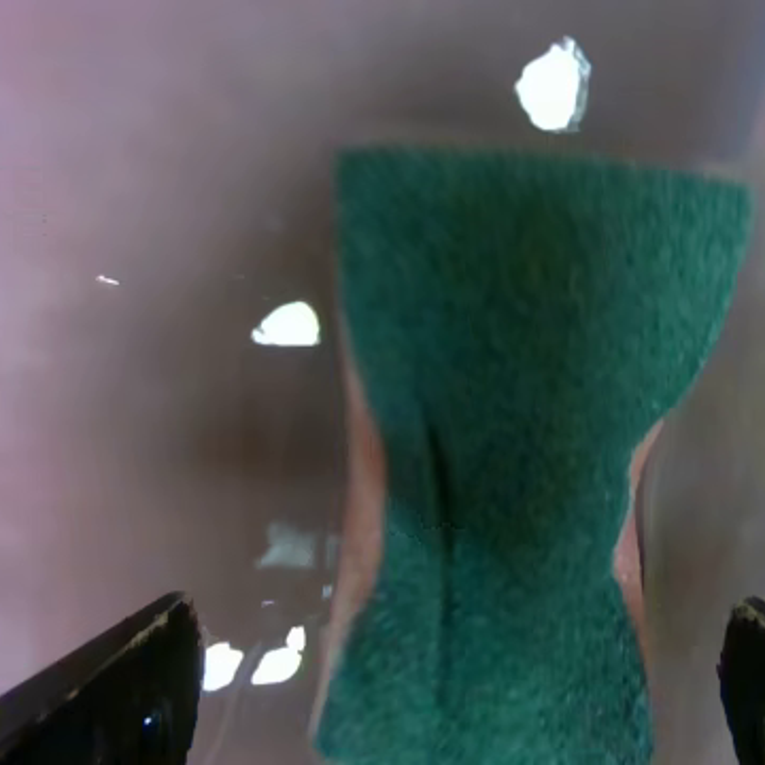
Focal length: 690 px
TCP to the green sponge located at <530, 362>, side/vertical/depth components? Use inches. Travel 0.4 in to the right, 1.5 in up and 0.3 in forward.
